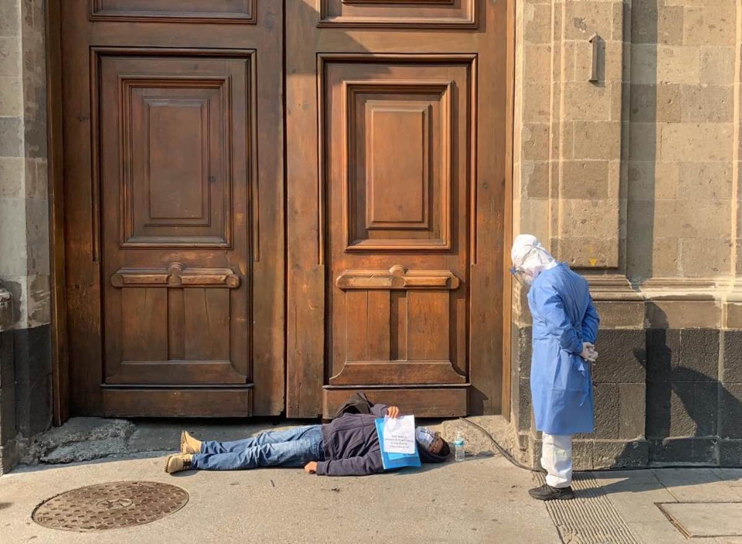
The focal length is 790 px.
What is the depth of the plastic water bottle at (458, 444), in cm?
554.7
